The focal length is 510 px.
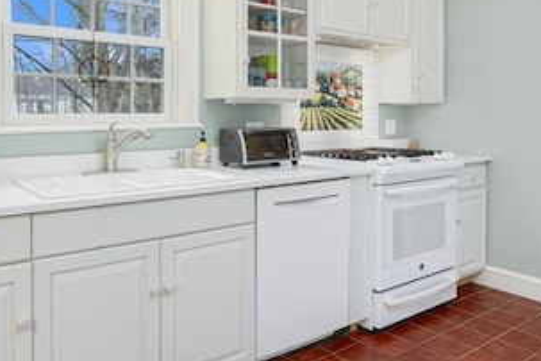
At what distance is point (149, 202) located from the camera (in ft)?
6.45

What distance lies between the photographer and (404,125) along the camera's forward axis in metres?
4.04

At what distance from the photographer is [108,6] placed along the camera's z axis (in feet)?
8.32

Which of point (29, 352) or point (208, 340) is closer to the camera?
point (29, 352)

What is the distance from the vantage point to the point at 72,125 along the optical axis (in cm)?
241

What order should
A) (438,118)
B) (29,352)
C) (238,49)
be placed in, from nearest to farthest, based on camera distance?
(29,352) → (238,49) → (438,118)

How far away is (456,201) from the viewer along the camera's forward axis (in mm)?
3304

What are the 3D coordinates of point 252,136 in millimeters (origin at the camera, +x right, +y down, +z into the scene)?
(-97, -247, 2715)

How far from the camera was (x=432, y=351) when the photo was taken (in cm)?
270

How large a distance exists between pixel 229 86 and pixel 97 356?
55.9 inches

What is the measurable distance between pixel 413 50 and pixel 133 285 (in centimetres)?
258

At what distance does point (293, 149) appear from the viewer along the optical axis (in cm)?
285

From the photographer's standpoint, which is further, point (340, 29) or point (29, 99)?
point (340, 29)

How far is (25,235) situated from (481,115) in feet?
10.1

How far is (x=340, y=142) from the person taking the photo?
361cm

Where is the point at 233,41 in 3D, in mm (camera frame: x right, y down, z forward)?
(-198, -738, 2608)

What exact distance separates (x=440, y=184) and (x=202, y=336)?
5.68 feet

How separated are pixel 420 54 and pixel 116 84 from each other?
7.14ft

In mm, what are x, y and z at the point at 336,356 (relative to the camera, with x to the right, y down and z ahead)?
(327, 856, 2634)

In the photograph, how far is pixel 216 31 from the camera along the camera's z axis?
2692 millimetres

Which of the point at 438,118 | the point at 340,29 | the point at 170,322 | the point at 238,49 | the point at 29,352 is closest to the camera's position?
the point at 29,352

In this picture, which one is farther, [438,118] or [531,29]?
[438,118]

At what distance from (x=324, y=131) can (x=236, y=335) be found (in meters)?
1.66
